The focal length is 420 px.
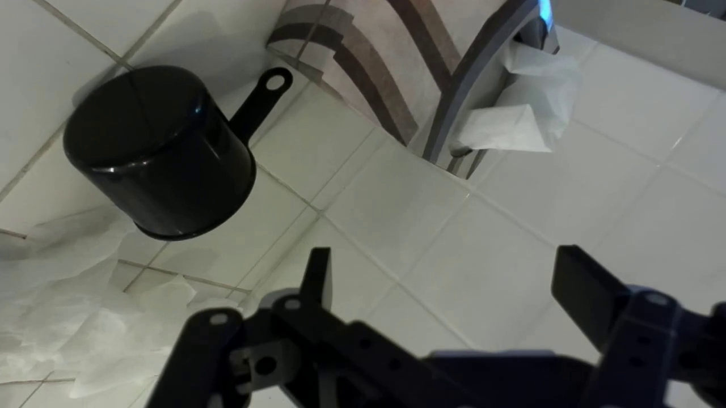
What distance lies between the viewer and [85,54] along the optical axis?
0.682ft

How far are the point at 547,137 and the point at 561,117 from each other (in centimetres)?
1.3

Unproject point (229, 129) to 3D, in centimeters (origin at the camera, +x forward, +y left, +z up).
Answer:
(23.0, 7.5, 4.3)

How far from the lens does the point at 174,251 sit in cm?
33.0

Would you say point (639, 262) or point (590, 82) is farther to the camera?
point (590, 82)

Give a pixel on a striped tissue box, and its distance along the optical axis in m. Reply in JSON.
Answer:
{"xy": [391, 68], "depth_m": 0.224}

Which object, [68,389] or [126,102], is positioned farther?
[68,389]

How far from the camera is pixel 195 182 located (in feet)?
0.695

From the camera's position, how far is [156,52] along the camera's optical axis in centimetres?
23.1

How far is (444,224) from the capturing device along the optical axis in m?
0.401

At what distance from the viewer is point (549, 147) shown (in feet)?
0.787

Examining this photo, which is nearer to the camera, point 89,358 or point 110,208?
point 110,208

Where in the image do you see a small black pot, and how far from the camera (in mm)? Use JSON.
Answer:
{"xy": [164, 153], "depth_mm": 194}

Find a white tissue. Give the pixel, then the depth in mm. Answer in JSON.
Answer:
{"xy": [510, 127], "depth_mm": 241}

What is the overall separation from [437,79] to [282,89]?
0.372 feet

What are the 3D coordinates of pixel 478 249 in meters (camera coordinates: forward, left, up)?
(0.385, -0.104, -0.039)

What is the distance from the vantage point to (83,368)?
0.310 metres

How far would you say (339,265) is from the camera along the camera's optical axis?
0.420 meters

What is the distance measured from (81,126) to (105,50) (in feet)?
0.138

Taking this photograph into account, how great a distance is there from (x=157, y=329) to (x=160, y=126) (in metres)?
0.189
